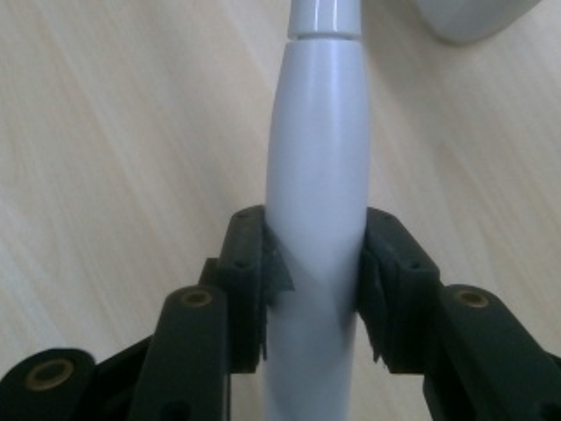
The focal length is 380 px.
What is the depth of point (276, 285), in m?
0.09
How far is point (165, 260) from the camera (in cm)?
18.0
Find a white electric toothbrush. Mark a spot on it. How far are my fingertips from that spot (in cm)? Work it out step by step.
Where the fingertips would meet: at (304, 232), depth ≈ 11.2 cm
White electric toothbrush: at (316, 176), depth ≈ 8.3 cm
Forward = object depth − fingertip depth = 8.3 − 11.2 = -2.9 cm
Right of the fingertips ≈ 0.0 cm
Down from the fingertips ≈ -1.4 cm
Total distance = √(forward² + right² + down²) = √((-2.9)² + 0.0² + (-1.4)²) = 3.2 cm
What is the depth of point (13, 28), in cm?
18.3
